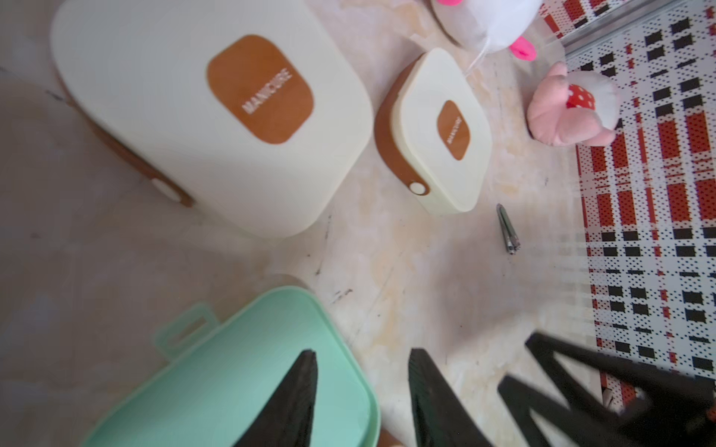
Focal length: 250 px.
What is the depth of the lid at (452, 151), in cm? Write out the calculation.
True size ~ 10.6 cm
Opposite edges: (410, 75), (478, 196)
Size in pixels = sqrt((478 - 410)**2 + (196 - 75)**2) = 139 px
Depth = focal length * true size / size in pixels = 250 * 10.6 / 139 = 19.1 cm
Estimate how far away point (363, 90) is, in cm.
14.5
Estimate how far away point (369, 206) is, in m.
0.176
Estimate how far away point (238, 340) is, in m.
0.116
